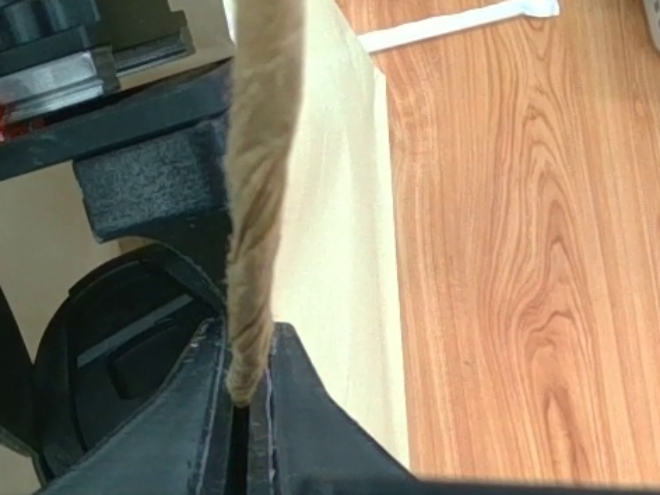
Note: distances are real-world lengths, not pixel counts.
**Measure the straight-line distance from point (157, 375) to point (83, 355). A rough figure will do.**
Approx. 2cm

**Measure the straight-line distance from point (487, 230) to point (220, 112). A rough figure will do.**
Approx. 38cm

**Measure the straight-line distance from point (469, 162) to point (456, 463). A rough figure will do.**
Approx. 16cm

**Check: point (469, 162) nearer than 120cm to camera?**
Yes

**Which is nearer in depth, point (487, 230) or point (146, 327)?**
Point (146, 327)

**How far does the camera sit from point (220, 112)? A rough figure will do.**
Approx. 12cm

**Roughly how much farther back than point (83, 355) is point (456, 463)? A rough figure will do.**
Approx. 22cm

